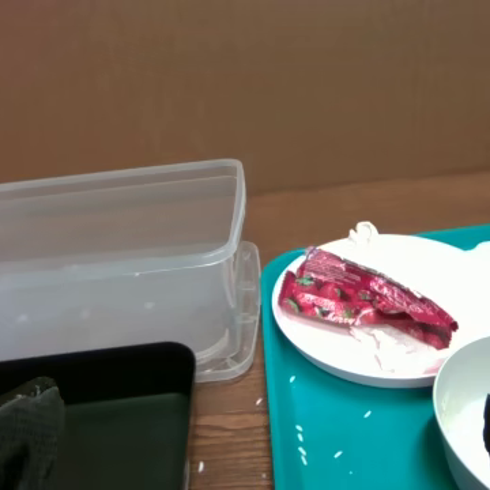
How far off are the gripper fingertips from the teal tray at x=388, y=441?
20.1cm.
